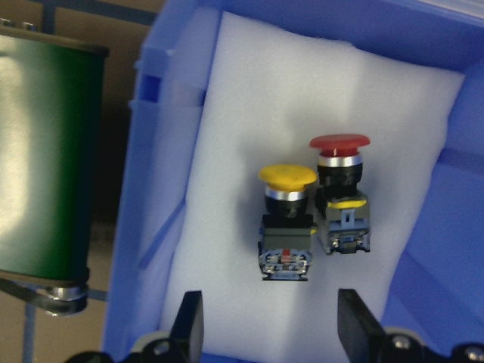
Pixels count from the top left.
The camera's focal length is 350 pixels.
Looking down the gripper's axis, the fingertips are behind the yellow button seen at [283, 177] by 77 millimeters.
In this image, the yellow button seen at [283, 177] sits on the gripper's right.
